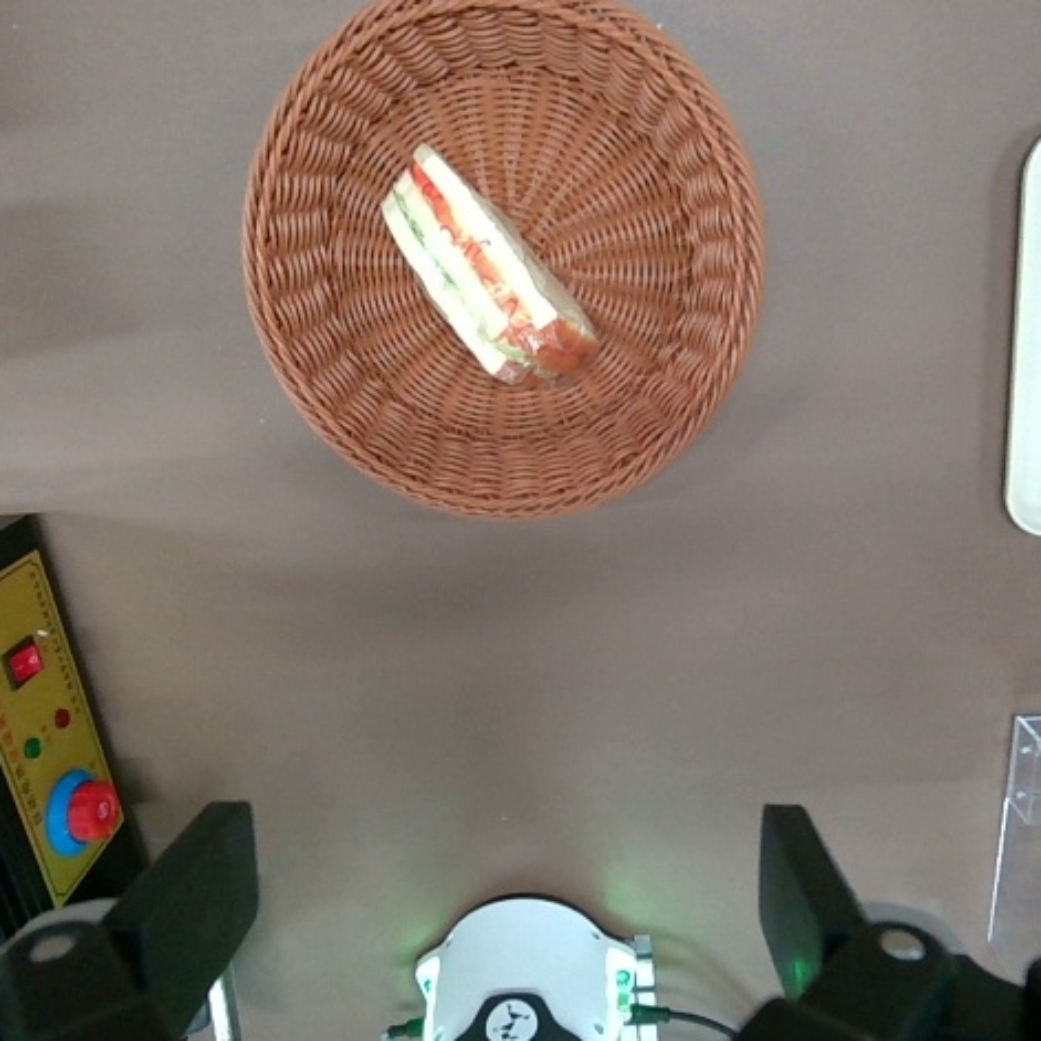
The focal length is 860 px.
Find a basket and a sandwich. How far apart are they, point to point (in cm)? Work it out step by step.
Basket: pixel (341, 390), depth ≈ 52.7 cm
Sandwich: pixel (487, 270), depth ≈ 43.7 cm
Offset across the image ≈ 10.9 cm
Depth offset = 52.7 − 43.7 = 9.0 cm
Total distance = √(offset across the image² + depth offset²) = √(10.9² + 9.0²) = 14.1 cm
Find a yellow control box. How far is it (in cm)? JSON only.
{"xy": [36, 728], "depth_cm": 56.9}
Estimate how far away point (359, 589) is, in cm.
61.3
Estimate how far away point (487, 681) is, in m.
0.64
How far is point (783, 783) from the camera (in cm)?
67.4
